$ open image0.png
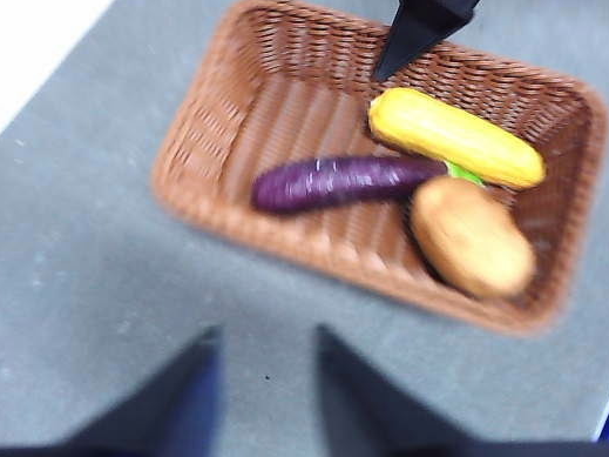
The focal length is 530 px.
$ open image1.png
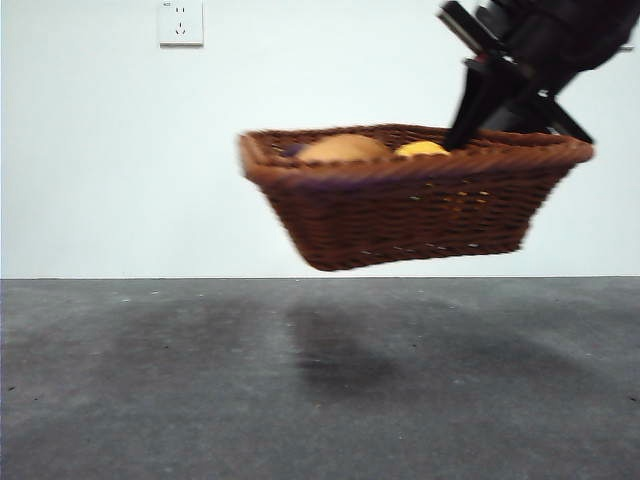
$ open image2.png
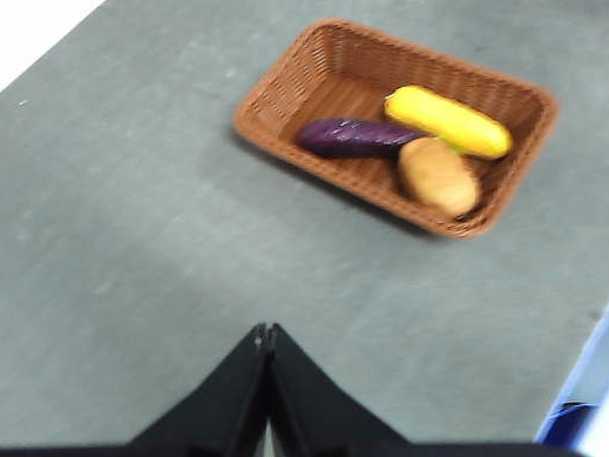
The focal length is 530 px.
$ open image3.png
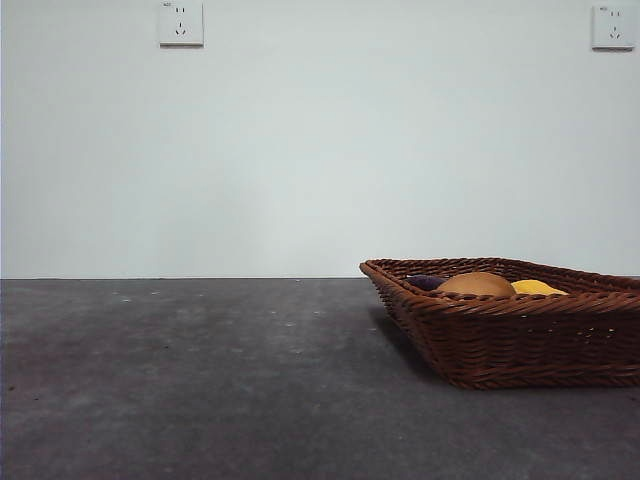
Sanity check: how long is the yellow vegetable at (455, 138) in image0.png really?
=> Around 156 millimeters
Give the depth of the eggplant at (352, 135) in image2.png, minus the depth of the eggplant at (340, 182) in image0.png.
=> 123 millimeters
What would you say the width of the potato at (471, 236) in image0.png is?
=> Around 70 millimeters
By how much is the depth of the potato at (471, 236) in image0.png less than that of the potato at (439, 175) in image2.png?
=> 113 millimeters
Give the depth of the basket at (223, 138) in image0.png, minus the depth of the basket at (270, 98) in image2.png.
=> -116 millimeters
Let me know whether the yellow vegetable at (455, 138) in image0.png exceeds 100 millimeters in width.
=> No
